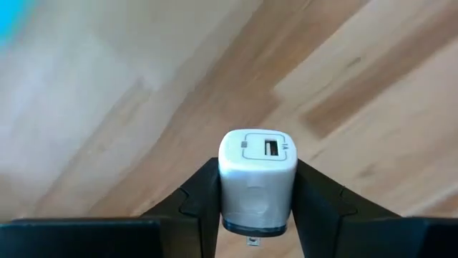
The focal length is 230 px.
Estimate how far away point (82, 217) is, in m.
0.173
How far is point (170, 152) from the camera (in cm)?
14.6
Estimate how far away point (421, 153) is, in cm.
13.9
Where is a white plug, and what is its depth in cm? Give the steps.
Position in the image: (258, 151)
Edges: (257, 129), (257, 236)
Size in the image = 236 - 129 = 107 px
True size ≈ 4.3 cm
Depth = focal length * true size / size in the image = 230 * 4.3 / 107 = 9.2 cm
